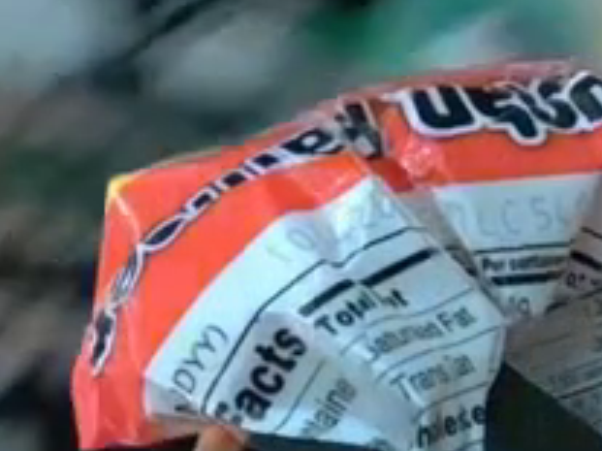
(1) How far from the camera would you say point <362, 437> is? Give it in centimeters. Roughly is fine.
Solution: 8 cm.
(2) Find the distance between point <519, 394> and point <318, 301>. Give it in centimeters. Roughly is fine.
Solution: 2 cm.
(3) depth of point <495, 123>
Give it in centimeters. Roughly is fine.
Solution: 10 cm.
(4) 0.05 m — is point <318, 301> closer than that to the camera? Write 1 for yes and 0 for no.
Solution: 0
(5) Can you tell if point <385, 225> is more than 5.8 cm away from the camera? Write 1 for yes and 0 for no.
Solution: 1
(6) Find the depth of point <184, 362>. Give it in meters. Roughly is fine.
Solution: 0.09 m.
